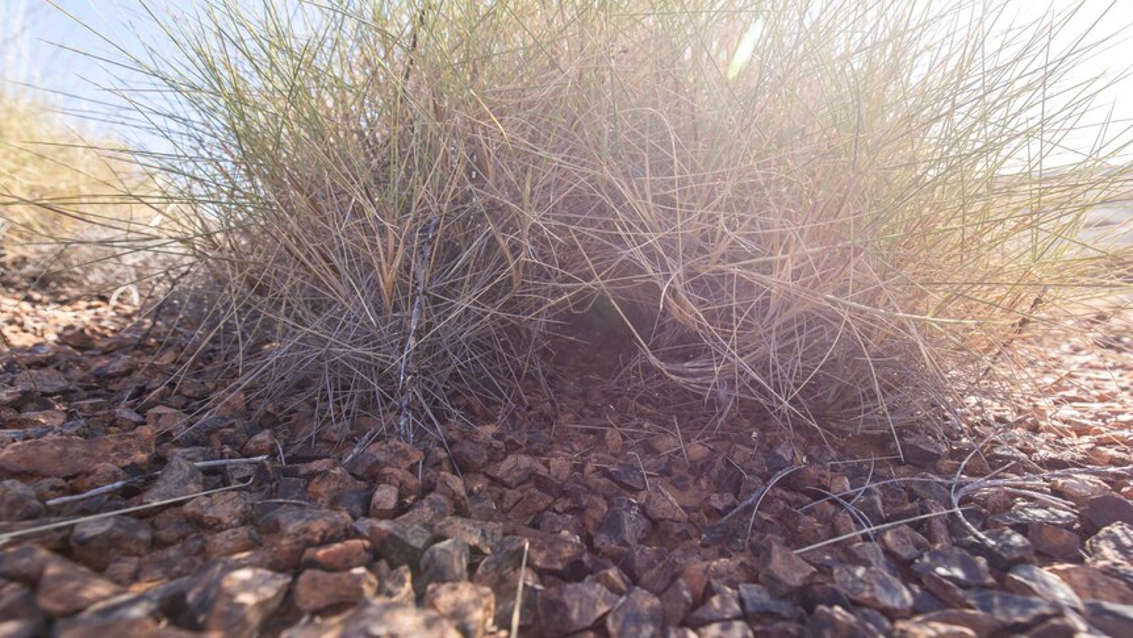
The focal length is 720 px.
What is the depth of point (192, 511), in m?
0.384
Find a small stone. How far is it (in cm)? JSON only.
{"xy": [1011, 607], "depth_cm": 34.5}
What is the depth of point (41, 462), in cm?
40.7
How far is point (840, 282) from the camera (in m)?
0.488
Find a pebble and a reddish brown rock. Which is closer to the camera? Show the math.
Pebble: at (331, 588), depth: about 32.7 cm
Reddish brown rock: at (71, 588), depth: about 29.0 cm
Comparison: 29.0 < 32.7
Answer: reddish brown rock
